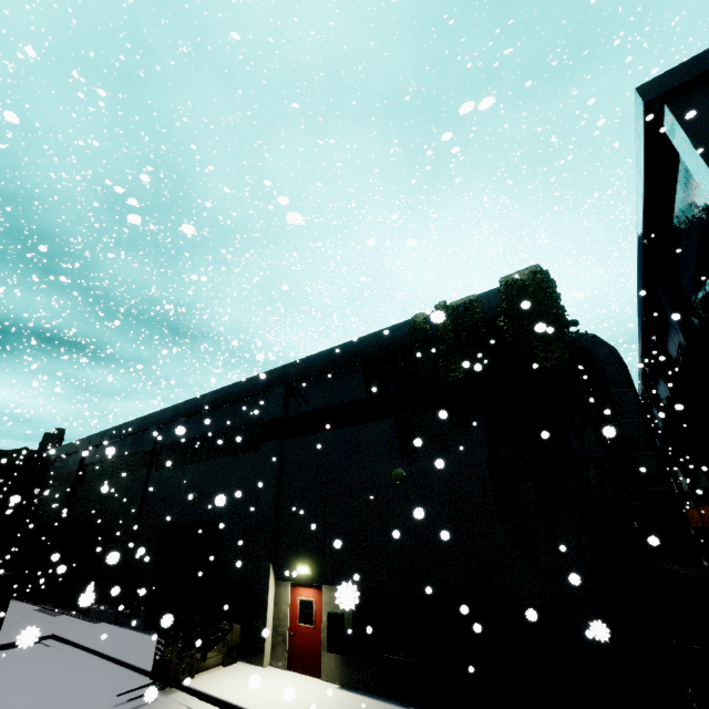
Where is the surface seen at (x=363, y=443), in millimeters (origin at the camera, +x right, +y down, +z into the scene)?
(333, 3158, 12555)

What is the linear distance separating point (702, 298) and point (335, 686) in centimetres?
1430

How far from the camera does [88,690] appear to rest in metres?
10.9

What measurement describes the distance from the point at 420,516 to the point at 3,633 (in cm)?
2319

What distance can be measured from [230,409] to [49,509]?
22.5m

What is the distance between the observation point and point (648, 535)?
8.36m

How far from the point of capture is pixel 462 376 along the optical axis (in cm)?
1080

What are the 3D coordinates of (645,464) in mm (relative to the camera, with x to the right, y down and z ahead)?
(7159, 2713, 8727)

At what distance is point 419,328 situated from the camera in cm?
1253

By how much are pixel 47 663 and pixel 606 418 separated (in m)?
21.2

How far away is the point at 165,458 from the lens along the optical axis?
67.1ft

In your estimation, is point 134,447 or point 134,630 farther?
point 134,447

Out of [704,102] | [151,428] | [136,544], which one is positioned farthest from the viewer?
[151,428]

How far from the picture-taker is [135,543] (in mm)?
19031

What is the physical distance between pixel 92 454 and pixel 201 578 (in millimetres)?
17153

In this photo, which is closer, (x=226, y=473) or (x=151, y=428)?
(x=226, y=473)

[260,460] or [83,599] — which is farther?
[260,460]

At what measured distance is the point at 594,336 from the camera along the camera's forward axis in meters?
10.5

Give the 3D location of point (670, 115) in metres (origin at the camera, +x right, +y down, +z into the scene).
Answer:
(9.07, -6.84, 10.16)

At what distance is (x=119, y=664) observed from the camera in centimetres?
1262

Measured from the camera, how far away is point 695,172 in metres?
9.84

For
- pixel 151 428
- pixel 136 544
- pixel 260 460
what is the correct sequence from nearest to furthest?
pixel 260 460 → pixel 136 544 → pixel 151 428

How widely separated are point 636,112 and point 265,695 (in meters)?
20.3
